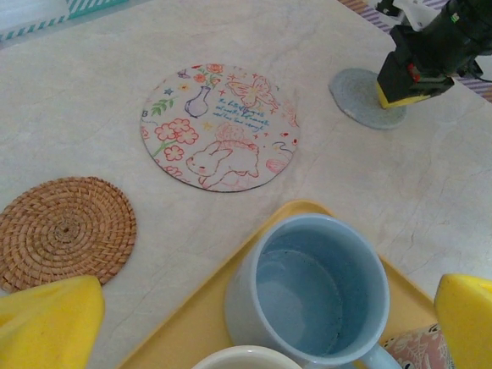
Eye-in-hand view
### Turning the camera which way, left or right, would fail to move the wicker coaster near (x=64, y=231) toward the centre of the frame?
right

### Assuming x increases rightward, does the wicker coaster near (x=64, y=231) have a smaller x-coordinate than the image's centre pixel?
yes

